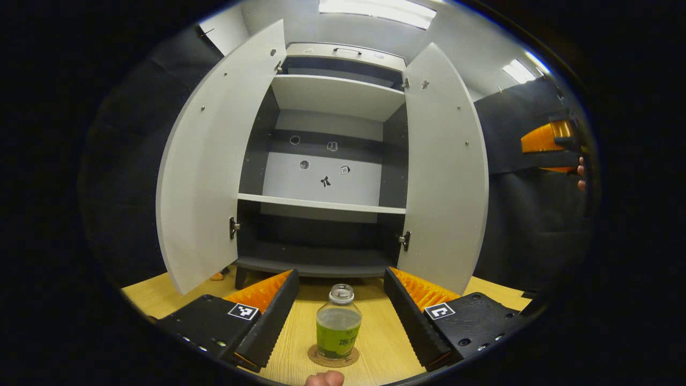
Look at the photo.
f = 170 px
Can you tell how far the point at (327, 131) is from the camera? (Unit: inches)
25.9
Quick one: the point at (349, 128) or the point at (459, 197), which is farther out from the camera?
point at (349, 128)
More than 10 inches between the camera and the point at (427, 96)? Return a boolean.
true
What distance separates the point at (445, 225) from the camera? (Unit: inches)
11.9
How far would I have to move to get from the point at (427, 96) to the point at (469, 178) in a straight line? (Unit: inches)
11.0
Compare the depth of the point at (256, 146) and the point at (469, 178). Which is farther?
point at (256, 146)
